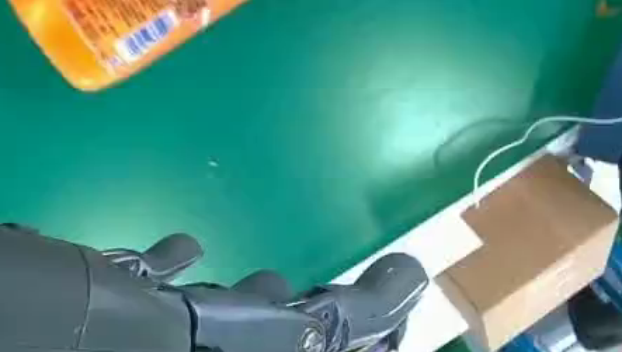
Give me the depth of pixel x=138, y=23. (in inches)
About 10.7 in.
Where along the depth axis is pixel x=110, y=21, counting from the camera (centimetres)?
I'd say 26.5 cm.
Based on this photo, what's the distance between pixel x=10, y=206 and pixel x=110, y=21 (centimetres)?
20.0 cm or so.
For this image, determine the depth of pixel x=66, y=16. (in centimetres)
Pixel x=66, y=16 sits about 25.3 cm away.
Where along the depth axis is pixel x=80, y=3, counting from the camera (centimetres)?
Close to 25.3 cm.
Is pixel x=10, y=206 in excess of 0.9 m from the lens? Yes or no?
no
